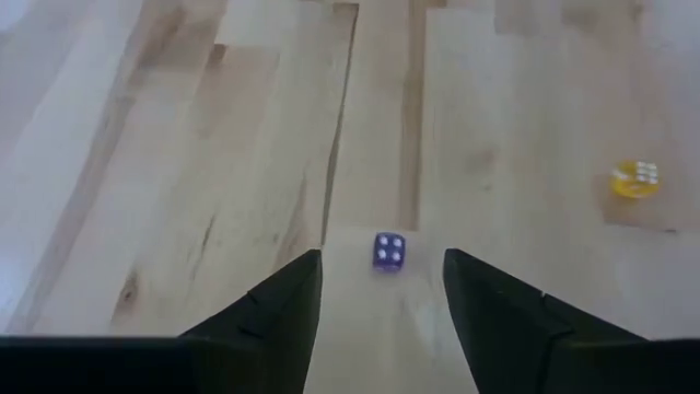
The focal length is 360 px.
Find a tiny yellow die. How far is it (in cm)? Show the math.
Position in the image: (633, 178)
Endpoints: (634, 161), (634, 198)
Span in the image = 198 - 161 = 37 px
True span ≈ 1.8 cm
Depth = focal length * true span / span in the image = 360 * 1.8 / 37 = 17.5 cm
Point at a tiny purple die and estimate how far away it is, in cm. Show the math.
Position in the image: (389, 251)
Endpoints: (389, 232), (389, 271)
Span in the image = 271 - 232 = 39 px
True span ≈ 1.8 cm
Depth = focal length * true span / span in the image = 360 * 1.8 / 39 = 16.6 cm
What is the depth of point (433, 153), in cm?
18.5
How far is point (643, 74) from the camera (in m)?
0.206
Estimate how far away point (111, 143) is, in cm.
19.0
